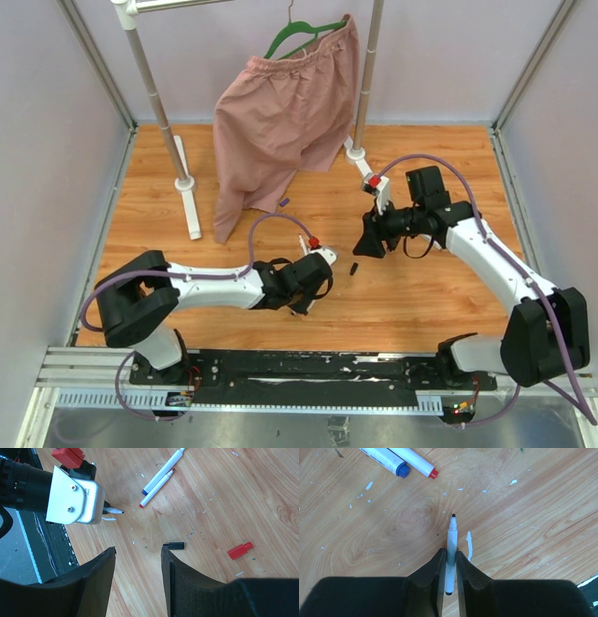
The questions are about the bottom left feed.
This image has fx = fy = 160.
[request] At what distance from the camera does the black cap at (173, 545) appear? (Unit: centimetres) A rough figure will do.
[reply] Approximately 26 centimetres
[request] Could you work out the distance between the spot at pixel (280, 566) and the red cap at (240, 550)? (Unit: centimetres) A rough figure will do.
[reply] Approximately 5 centimetres
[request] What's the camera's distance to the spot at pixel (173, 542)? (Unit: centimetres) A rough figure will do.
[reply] Approximately 28 centimetres
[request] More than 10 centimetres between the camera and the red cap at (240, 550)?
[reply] Yes
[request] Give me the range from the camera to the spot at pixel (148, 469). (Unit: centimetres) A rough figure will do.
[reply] Approximately 29 centimetres
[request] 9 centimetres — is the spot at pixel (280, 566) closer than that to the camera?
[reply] No
